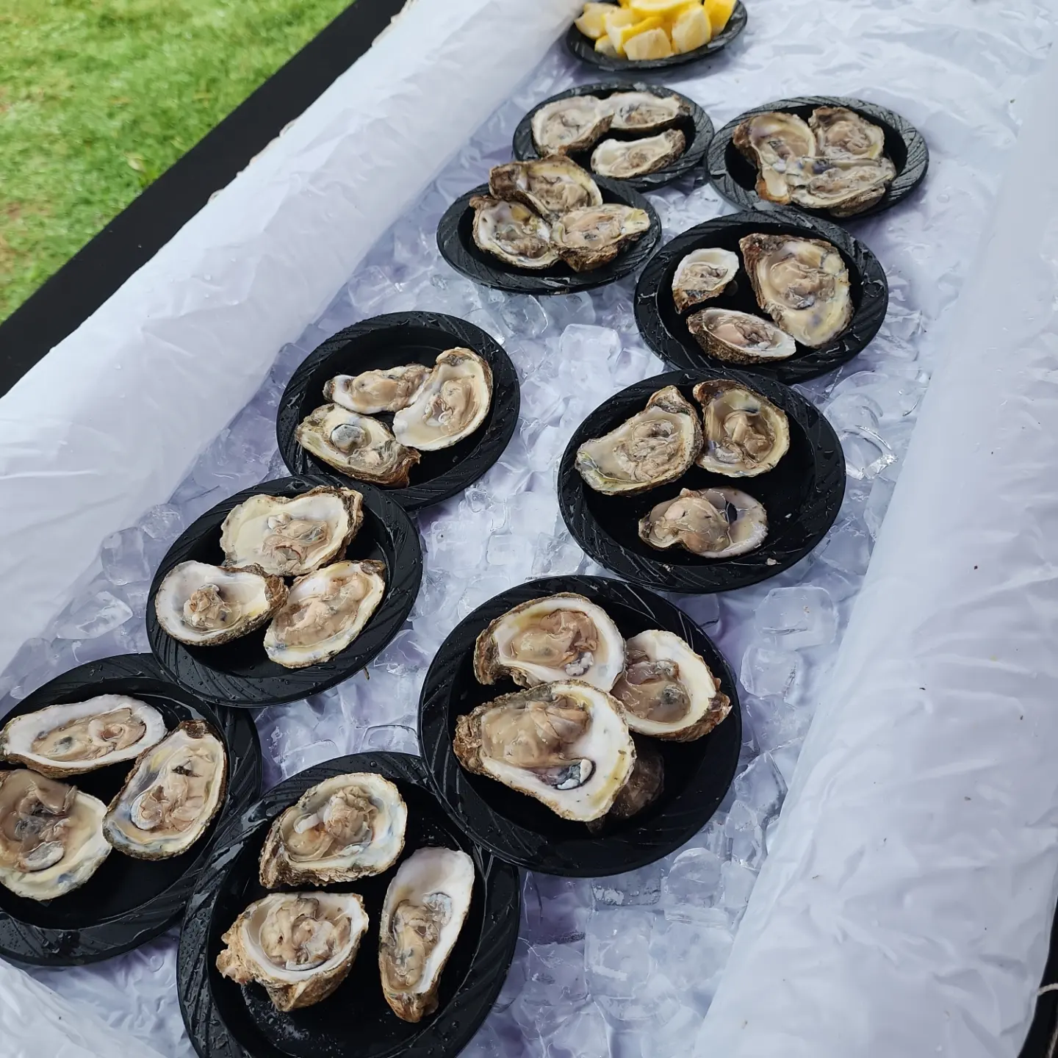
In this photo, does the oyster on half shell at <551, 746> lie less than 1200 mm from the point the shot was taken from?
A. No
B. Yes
B
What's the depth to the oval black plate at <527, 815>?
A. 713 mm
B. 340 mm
A
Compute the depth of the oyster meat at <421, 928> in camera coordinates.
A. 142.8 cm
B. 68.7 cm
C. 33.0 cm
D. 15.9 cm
B
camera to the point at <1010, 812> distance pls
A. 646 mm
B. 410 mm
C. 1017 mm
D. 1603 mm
A
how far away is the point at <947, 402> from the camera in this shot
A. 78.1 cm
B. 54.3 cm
A
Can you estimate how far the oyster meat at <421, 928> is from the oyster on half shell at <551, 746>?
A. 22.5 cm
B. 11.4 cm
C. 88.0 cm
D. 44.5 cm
B
